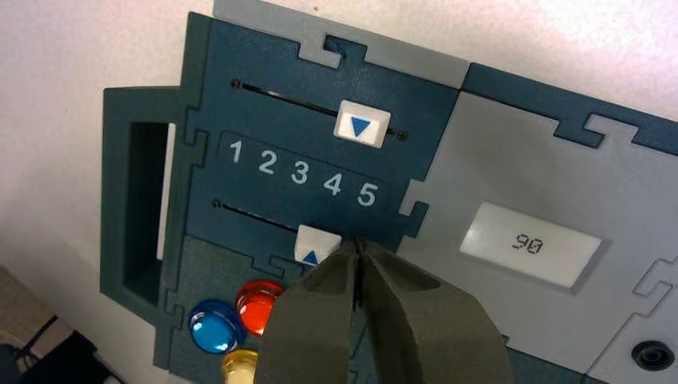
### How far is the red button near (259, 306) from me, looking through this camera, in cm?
16.4 cm

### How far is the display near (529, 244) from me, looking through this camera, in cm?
13.9 cm

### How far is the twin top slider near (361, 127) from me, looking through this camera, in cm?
12.0 cm

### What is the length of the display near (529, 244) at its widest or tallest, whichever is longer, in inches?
1.9 in

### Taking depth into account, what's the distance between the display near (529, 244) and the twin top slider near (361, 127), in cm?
8.6 cm

